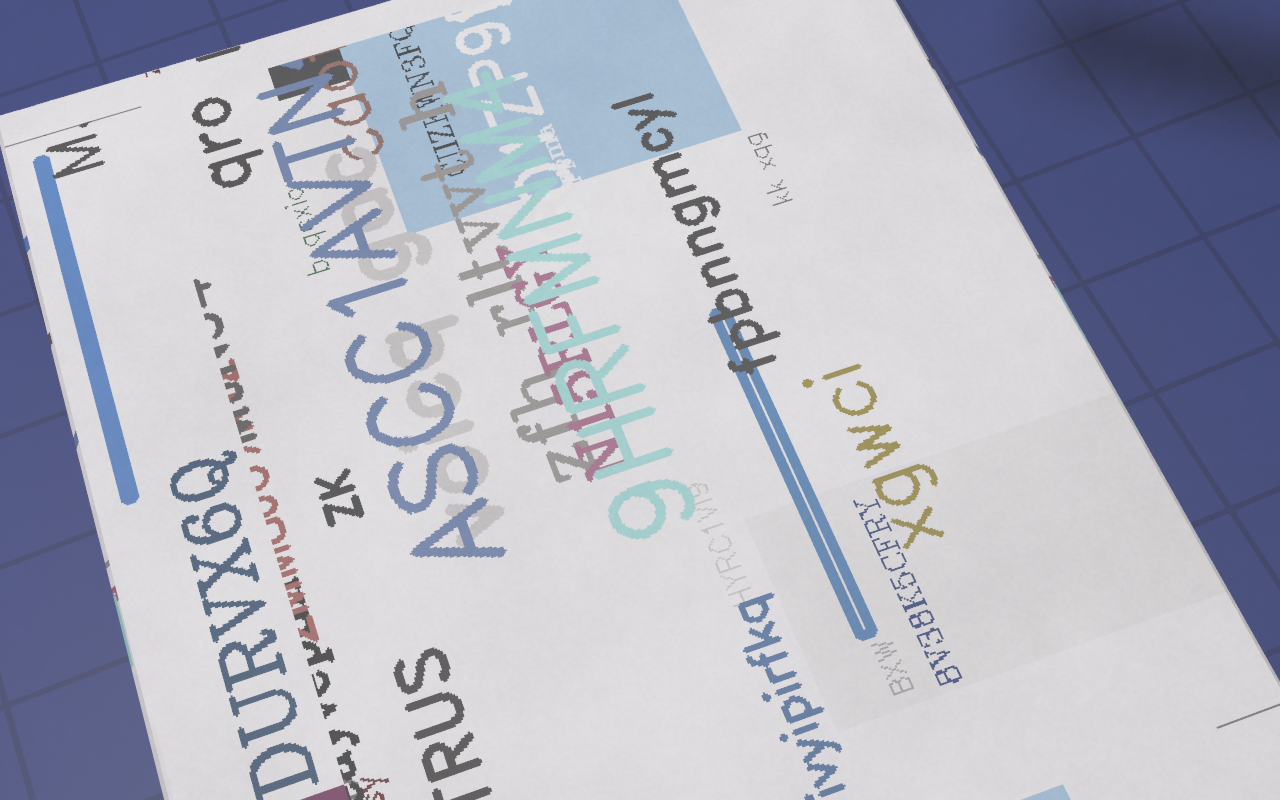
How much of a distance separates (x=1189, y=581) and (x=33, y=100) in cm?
25.3

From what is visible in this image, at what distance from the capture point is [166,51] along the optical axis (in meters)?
0.417

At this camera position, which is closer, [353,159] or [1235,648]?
[1235,648]

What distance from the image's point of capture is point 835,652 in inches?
11.81

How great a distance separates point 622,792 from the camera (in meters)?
0.290

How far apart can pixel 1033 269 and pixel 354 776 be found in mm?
139

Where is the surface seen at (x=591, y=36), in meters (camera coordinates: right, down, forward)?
(-0.009, -0.066, 0.361)

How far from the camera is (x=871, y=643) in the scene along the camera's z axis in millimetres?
301

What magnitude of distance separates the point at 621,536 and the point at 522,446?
2.3 centimetres

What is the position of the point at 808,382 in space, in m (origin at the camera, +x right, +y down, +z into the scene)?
(0.027, -0.003, 0.324)

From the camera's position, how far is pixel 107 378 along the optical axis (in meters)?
0.328

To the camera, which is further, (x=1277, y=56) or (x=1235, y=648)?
(x=1277, y=56)

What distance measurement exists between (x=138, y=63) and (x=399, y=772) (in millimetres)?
189

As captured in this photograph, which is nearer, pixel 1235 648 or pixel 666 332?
pixel 1235 648

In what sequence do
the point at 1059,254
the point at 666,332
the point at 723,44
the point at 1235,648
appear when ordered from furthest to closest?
the point at 1059,254
the point at 723,44
the point at 666,332
the point at 1235,648

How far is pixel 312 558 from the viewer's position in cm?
31.1

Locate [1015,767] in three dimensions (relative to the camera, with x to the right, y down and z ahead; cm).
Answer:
(5.5, 5.4, 29.0)

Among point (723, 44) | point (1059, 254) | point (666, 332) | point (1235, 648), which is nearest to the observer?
point (1235, 648)

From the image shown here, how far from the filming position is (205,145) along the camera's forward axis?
352mm

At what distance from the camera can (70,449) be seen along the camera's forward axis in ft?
1.215

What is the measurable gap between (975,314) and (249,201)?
12.6 cm

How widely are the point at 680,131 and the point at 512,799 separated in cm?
12.4

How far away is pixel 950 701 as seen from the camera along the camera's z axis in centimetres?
29.6
